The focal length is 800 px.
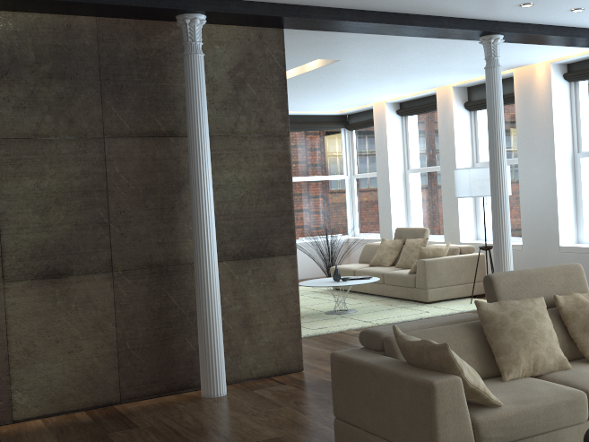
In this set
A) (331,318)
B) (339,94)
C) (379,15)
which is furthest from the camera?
(339,94)

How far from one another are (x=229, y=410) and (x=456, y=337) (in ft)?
6.47

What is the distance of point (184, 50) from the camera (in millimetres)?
6319

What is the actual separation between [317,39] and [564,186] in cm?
413

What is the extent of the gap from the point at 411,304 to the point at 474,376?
20.8ft

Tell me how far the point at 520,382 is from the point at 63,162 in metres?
3.59

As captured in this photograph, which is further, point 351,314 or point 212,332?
point 351,314

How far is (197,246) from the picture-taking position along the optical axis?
609 centimetres

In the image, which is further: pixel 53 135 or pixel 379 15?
pixel 379 15

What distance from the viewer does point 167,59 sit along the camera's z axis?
6261mm

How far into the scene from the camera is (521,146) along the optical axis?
10.4 m

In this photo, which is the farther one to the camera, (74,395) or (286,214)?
(286,214)

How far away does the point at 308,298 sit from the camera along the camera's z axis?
37.9 feet

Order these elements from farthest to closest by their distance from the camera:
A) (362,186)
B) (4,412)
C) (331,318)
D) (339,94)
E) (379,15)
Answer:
(362,186) → (339,94) → (331,318) → (379,15) → (4,412)

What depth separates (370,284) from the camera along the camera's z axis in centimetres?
1132

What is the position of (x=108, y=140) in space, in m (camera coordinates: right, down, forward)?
(-1.38, -0.60, 6.07)

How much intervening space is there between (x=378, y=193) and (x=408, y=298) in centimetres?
356

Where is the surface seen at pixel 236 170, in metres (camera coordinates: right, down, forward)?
(-0.47, -0.41, 6.51)

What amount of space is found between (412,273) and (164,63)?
529 cm

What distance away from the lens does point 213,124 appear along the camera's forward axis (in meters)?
6.43

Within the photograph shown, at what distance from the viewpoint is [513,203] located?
11.1 m

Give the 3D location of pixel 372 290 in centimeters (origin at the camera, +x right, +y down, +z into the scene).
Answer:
(111, 98, 1129)

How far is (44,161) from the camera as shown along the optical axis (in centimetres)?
587
